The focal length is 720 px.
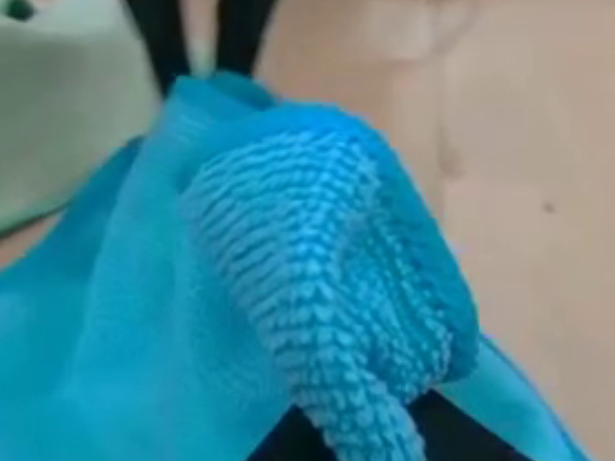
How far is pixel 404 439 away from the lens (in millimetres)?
75

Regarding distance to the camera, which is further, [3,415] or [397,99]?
[397,99]

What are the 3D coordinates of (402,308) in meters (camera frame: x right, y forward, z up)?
(0.012, 0.092, -0.010)

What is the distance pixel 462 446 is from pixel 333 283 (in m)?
0.023

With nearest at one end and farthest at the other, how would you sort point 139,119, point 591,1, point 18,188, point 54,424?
point 54,424 < point 18,188 < point 139,119 < point 591,1

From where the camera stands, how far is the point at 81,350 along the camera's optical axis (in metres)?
0.191

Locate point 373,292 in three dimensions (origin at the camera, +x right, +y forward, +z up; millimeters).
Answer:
(8, 89, -8)

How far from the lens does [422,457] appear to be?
0.240ft

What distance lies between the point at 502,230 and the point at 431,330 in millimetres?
171

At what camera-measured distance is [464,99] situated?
0.321 meters

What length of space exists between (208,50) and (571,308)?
0.747 ft

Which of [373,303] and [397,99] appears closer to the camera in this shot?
[373,303]

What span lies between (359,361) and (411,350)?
0.037ft

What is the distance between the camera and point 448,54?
13.84 inches

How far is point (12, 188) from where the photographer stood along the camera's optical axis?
0.268 meters

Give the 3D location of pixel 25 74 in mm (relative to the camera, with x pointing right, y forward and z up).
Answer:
(-107, 272, 59)

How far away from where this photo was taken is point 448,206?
0.266 m

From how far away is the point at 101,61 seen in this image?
294 mm

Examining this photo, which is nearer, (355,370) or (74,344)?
(355,370)

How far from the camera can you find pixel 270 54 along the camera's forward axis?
360 mm

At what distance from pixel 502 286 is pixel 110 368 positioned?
0.125m

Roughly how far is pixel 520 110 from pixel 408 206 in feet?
0.769

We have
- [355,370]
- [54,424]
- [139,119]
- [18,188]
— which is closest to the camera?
[355,370]
